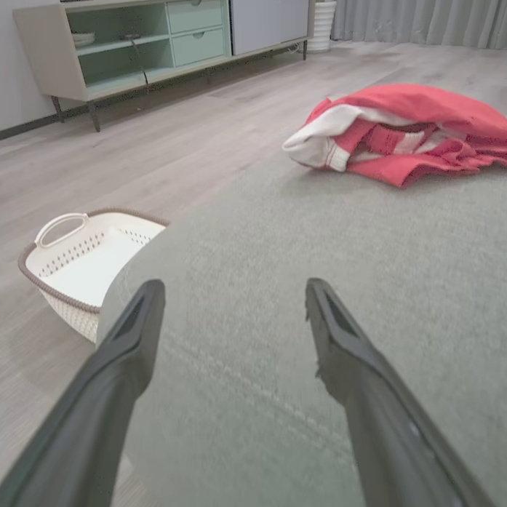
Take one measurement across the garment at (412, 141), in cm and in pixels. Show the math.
True size ≈ 8.3 cm
Endpoints: (412, 84), (412, 182)
Apparent size = 182 - 84 = 98 px
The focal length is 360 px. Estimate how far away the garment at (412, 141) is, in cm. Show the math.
Distance from the camera = focal length * true size / apparent size = 360 * 8.3 / 98 = 30.5 cm
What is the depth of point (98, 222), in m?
0.76
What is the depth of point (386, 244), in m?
0.23
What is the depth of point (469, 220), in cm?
23.7
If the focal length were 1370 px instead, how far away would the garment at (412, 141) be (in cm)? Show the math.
Distance from the camera = focal length * true size / apparent size = 1370 * 8.3 / 98 = 116.0 cm
